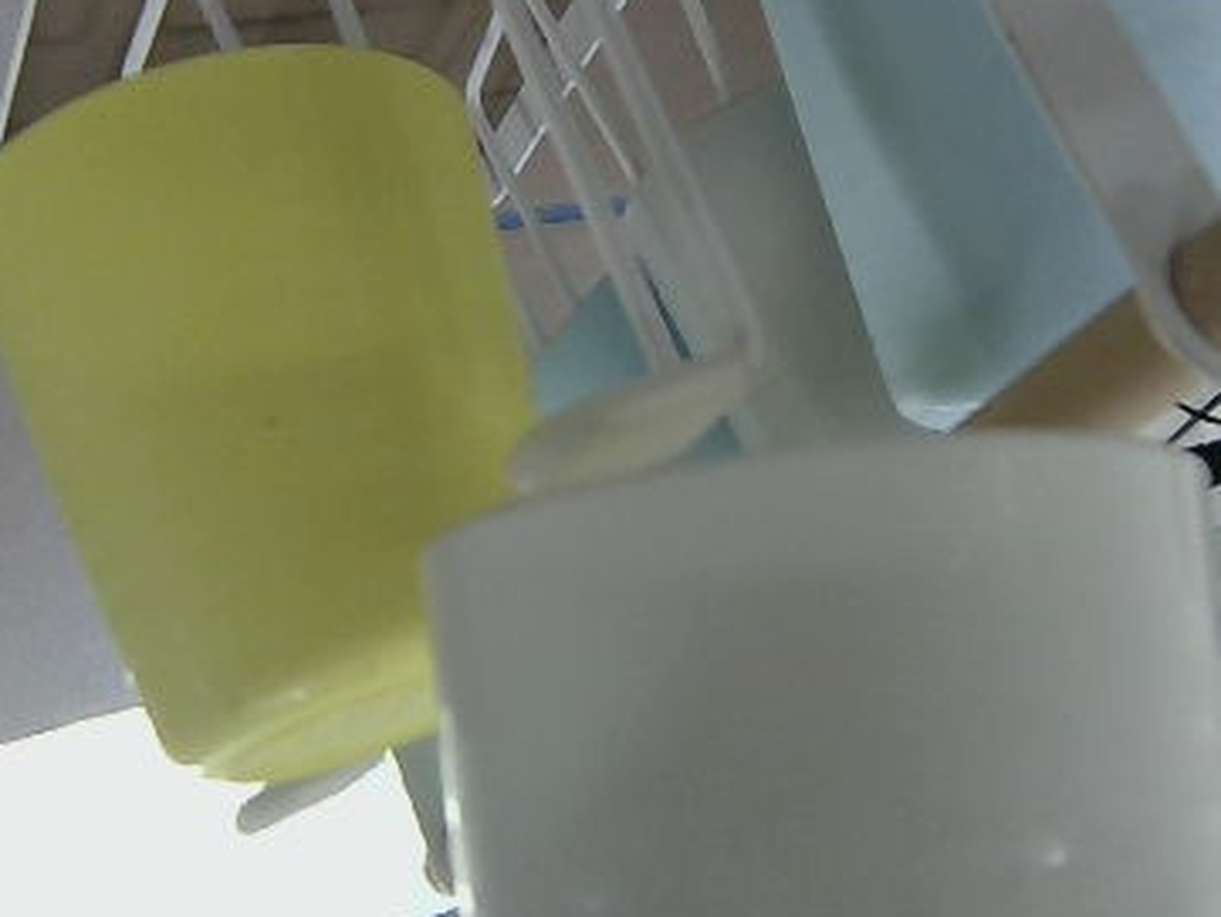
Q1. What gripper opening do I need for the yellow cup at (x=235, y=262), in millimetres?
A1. around 64 millimetres

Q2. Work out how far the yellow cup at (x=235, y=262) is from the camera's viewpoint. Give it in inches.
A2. around 7.6 inches

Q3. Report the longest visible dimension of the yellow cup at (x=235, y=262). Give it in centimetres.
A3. around 9.5 centimetres

